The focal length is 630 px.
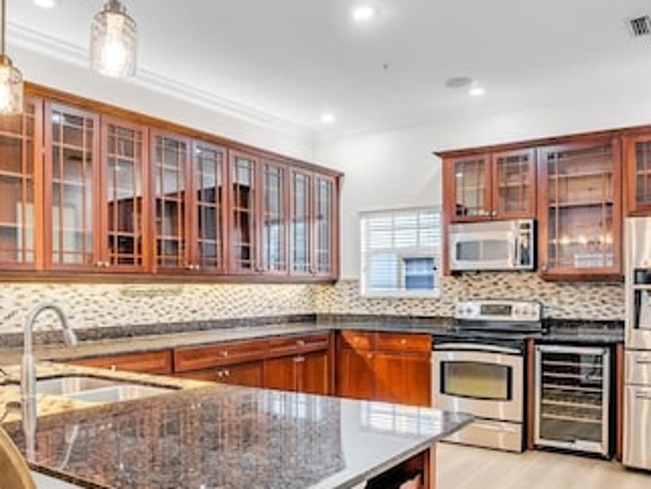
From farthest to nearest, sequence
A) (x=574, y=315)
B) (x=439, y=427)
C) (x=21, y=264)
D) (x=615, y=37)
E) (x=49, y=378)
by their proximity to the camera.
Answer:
(x=574, y=315) > (x=615, y=37) > (x=21, y=264) > (x=49, y=378) > (x=439, y=427)

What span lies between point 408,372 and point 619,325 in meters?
1.73

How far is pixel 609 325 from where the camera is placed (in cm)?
519

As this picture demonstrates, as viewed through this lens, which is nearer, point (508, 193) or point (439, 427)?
point (439, 427)

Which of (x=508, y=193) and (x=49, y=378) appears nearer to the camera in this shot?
(x=49, y=378)

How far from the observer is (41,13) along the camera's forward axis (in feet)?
12.3

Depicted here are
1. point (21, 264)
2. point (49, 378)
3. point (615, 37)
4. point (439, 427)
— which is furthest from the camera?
point (615, 37)

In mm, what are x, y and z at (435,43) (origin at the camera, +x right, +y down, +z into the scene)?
(716, -1313, 4348)

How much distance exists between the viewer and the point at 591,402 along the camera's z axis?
4.66m

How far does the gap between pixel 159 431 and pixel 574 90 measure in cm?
482

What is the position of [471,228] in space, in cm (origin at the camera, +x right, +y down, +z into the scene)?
(125, -12, 552)

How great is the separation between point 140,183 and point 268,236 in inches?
57.2

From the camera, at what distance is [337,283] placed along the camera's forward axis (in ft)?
21.7

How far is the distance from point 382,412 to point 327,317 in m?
4.86

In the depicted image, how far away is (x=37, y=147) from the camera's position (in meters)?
3.70

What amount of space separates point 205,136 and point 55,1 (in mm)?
1523

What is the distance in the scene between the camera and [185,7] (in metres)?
3.73

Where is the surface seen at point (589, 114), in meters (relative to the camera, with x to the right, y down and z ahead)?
(2.17, -1.05, 5.43)

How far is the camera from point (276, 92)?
17.8 ft

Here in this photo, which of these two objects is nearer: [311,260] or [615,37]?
[615,37]

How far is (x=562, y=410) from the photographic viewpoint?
4.75m

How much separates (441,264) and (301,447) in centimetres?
467

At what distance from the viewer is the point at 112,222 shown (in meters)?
4.12
